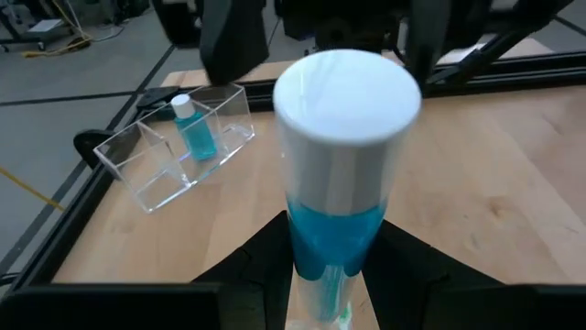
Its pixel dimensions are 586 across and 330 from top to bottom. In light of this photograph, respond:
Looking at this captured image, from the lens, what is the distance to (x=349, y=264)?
0.080 meters

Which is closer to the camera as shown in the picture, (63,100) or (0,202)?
(0,202)

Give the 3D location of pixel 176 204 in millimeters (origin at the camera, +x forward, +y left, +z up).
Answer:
(353, 142, -44)

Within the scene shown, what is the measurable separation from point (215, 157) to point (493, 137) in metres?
0.361

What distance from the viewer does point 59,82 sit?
8.599 feet

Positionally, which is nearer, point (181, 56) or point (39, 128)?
point (39, 128)

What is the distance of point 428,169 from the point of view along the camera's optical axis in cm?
35.2

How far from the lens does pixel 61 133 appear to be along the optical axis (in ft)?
6.692

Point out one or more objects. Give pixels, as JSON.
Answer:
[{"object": "clear plastic holder", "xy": [175, 148]}]

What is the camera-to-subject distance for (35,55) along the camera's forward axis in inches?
123.92

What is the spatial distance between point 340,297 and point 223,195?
0.280m

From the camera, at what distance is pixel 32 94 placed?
251.1 cm

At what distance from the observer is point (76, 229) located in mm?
331

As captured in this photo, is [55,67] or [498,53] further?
[55,67]

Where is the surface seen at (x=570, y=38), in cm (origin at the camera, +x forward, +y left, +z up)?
(216.3, -202.5, 94.9)

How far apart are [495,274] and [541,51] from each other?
444mm

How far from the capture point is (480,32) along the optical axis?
0.405ft

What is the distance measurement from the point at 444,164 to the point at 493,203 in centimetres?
6.9
